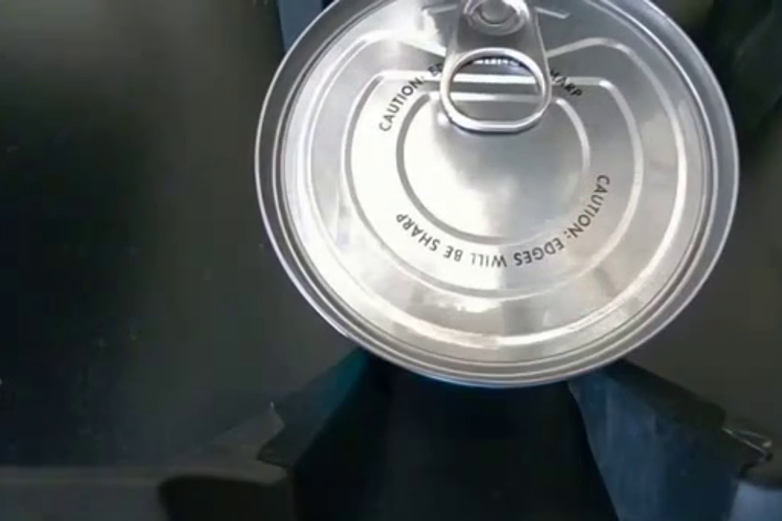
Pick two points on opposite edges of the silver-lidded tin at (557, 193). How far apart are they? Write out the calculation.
Physical size ~ 7.8 cm
Opposite edges: (259, 193), (735, 193)
Apparent size = 735 - 259 = 476 px
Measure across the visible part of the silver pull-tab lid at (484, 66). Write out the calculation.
Physical size ~ 1.7 cm
Opposite edges: (444, 66), (548, 66)
Apparent size = 548 - 444 = 104 px
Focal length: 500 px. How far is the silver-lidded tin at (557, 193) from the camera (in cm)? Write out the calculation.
Depth = focal length * physical size / apparent size = 500 * 7.8 / 476 = 8.2 cm
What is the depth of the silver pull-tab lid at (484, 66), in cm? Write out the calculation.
Depth = focal length * physical size / apparent size = 500 * 1.7 / 104 = 8.2 cm
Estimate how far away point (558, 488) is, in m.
0.100
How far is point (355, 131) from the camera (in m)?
0.083
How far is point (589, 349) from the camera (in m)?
0.077
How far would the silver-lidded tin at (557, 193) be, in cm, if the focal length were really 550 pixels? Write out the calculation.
Depth = focal length * physical size / apparent size = 550 * 7.8 / 476 = 9.0 cm
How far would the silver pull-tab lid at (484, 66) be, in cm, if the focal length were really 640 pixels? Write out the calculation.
Depth = focal length * physical size / apparent size = 640 * 1.7 / 104 = 10.5 cm
